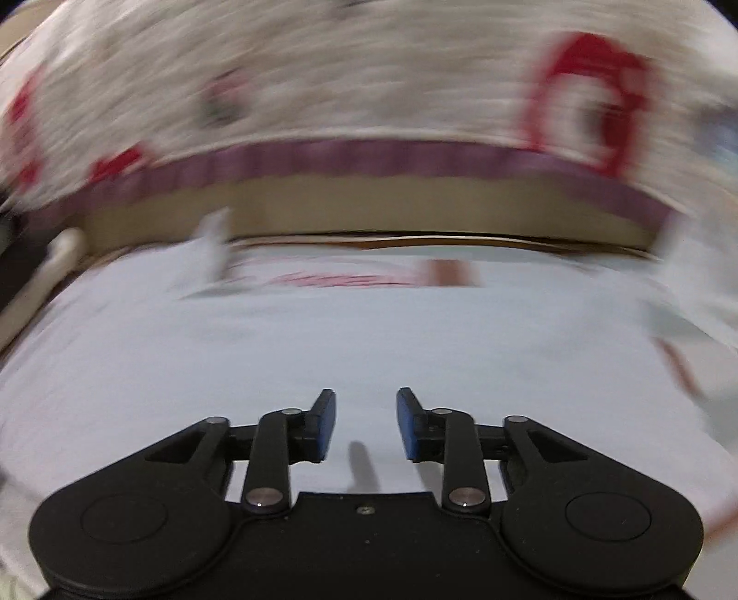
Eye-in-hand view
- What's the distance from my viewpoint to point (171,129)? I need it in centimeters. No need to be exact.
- Estimated at 34 cm.
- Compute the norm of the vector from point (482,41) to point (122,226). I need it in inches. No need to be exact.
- Looks like 22 in.
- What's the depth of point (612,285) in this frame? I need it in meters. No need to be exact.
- 0.31 m from the camera.
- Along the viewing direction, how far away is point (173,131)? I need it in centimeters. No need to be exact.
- Estimated at 35 cm.
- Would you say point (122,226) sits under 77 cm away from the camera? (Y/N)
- Y
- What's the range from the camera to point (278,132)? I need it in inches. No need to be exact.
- 14 in, roughly.
